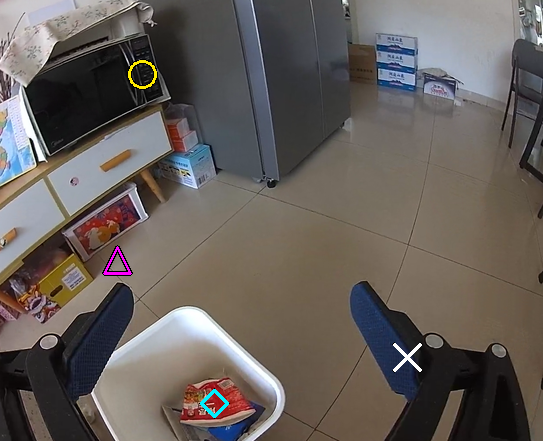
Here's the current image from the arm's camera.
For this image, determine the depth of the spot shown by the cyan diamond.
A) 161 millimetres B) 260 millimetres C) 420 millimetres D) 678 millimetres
C
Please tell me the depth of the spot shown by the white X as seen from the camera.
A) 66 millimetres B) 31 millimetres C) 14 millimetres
A
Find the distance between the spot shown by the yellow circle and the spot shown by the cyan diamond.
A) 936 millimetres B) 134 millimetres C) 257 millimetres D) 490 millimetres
A
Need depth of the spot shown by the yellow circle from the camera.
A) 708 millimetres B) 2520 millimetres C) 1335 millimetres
A
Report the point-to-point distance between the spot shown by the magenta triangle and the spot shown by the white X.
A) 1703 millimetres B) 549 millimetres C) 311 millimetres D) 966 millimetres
D
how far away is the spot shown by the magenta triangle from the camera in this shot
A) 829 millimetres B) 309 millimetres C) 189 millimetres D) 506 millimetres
A
